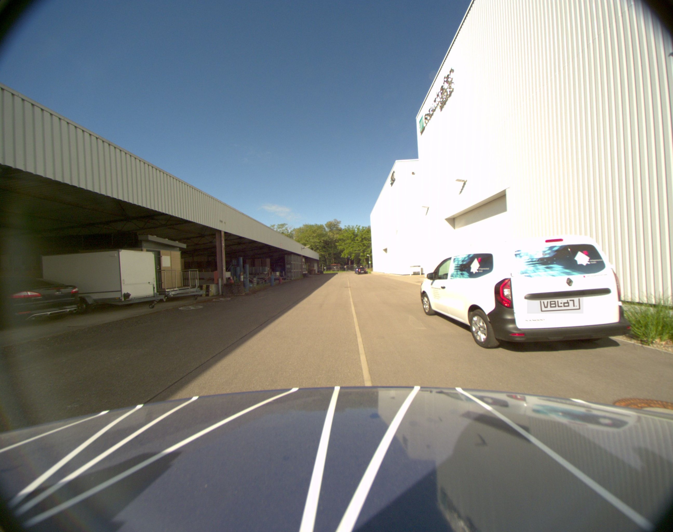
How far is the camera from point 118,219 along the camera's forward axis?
1443cm

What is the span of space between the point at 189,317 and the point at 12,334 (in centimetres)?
414

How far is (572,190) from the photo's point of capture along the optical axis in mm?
7160

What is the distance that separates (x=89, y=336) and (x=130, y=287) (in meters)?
3.59

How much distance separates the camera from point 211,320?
7.83m

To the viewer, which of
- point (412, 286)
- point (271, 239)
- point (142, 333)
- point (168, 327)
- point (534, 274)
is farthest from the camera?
point (271, 239)

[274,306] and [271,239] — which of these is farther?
[271,239]

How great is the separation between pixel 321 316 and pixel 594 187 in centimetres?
879

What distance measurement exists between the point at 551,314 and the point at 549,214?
273 inches

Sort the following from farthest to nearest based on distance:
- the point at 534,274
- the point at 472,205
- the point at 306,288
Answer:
the point at 306,288 → the point at 472,205 → the point at 534,274

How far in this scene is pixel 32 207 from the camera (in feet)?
36.1

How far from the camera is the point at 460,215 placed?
48.7ft

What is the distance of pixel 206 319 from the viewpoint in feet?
26.5

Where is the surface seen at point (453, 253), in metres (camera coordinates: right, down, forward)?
(8.06, -1.02, 16.43)

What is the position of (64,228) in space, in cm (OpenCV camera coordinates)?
(-1698, -250, 1465)

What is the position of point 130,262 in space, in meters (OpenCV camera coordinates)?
(-8.14, -0.25, 9.26)

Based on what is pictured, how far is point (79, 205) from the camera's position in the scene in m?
11.6

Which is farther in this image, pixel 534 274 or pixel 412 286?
pixel 412 286

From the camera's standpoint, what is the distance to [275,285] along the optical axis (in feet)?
74.2

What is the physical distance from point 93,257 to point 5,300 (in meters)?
2.85

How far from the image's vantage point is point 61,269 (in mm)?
8868

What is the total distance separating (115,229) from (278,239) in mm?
13020

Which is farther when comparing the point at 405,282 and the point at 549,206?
the point at 405,282
